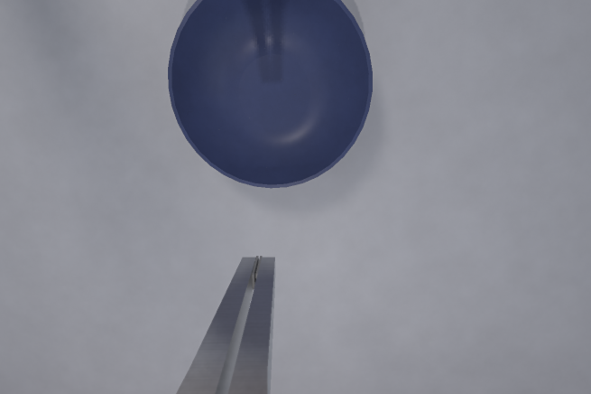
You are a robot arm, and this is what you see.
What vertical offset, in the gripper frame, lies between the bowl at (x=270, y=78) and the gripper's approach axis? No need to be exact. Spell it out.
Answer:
Up: ten centimetres.
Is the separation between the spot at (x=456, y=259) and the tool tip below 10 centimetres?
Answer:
Nope.
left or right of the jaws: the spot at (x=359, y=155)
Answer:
Right.
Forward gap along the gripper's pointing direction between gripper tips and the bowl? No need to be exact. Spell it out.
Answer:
Sixteen centimetres.
